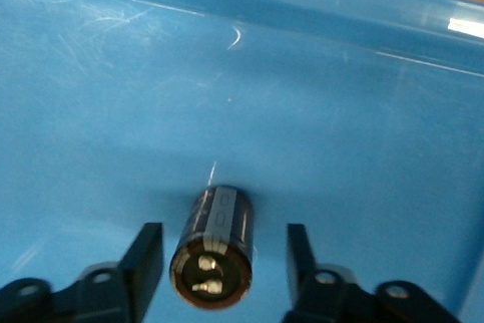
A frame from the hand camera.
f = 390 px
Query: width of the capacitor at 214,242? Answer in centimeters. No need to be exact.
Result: 3
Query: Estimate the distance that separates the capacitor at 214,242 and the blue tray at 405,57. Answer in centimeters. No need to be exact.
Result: 11
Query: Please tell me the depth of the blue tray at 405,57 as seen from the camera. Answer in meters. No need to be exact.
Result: 0.16
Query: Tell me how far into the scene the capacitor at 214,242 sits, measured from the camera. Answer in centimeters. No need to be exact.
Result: 14
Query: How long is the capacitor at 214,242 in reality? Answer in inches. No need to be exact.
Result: 2
